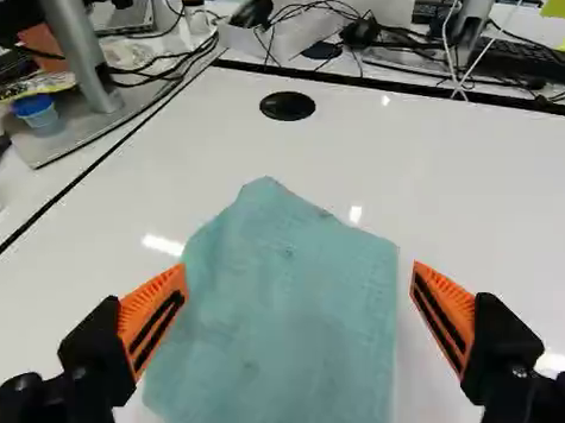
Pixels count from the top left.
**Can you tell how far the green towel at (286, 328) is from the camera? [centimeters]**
Estimated at 19.2 centimeters.

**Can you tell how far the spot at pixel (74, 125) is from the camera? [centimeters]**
Estimated at 46.3 centimeters.

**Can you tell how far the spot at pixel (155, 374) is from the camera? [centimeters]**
Estimated at 17.7 centimeters.

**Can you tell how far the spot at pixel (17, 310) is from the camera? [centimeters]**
Estimated at 22.3 centimeters.

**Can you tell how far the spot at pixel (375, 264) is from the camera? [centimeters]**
Estimated at 23.0 centimeters.

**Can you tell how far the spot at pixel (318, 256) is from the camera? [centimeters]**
Estimated at 22.7 centimeters.

